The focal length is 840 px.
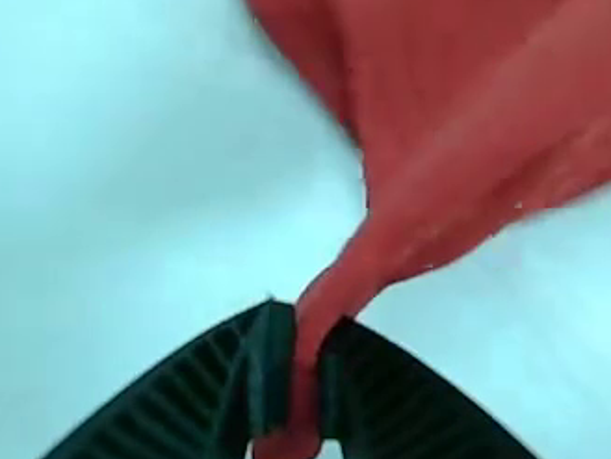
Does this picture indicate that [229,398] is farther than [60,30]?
No

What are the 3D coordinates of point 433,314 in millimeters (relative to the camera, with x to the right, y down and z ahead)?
(38, 25, 245)

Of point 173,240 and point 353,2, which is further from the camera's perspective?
point 173,240

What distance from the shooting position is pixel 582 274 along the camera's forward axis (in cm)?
23.2

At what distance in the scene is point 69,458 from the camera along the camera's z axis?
0.318 feet

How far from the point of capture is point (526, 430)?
0.254m

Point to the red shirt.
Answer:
(585,6)

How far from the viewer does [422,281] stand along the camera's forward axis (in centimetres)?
24.1

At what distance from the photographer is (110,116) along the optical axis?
0.240 meters

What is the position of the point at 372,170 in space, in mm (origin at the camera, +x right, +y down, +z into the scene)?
(18, -16, 219)

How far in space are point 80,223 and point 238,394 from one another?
0.500 feet

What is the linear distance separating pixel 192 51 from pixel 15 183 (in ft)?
0.229

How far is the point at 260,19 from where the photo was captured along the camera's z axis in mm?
217

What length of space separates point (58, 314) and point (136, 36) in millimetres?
94

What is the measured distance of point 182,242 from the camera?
25.1cm

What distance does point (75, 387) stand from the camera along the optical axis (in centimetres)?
27.8

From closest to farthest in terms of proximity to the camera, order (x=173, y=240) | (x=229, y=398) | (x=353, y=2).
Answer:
(x=229, y=398)
(x=353, y=2)
(x=173, y=240)
